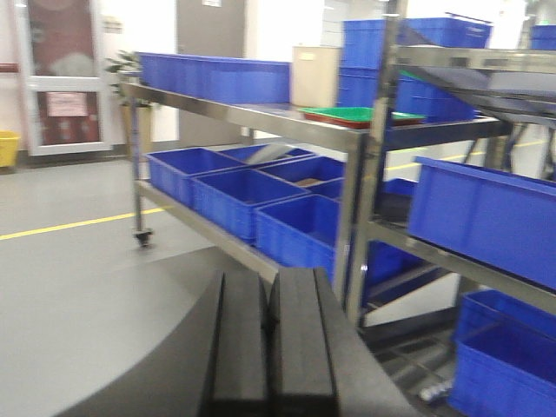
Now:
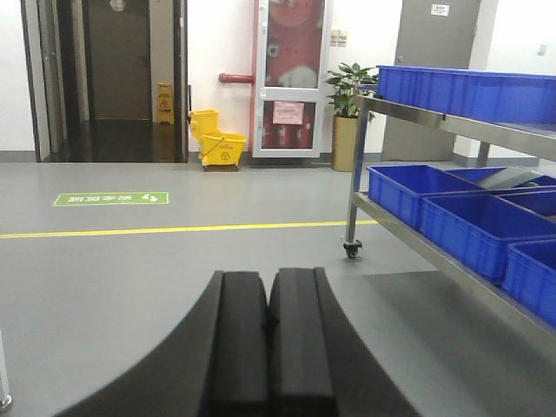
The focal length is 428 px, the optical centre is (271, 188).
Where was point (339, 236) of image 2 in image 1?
[130, 227]
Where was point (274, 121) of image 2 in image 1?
[52, 113]
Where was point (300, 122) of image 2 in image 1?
[83, 113]
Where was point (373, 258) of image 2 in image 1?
[164, 243]
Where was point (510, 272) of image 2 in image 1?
[259, 232]
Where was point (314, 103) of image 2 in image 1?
[95, 93]
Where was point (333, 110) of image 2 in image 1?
[119, 100]
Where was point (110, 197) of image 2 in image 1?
out of view
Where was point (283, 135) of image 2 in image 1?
[65, 129]
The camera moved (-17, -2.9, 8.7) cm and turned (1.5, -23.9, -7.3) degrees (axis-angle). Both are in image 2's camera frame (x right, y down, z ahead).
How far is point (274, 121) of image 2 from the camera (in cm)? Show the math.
In image 1: (52, 113)
Lens distortion: small
Without the rotation = (52, 113) rotated by (-1.5, 23.9, 7.3) degrees = (256, 118)
Shift in x = 256 - 274 = -18 px
Pixels from centre = 256 - 271 = -15 px
Depth = (focal length * move right - pixels from centre * move ahead) / shift = (428 * (-17) - (-15) * 8.7) / (-18) = (-7276 - (-130.5)) / (-18) = -7145.5 / (-18) = 397.0 cm
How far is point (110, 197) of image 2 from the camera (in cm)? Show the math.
In image 1: out of view, so can't triangulate
Estimated depth ≈ 308.7 cm
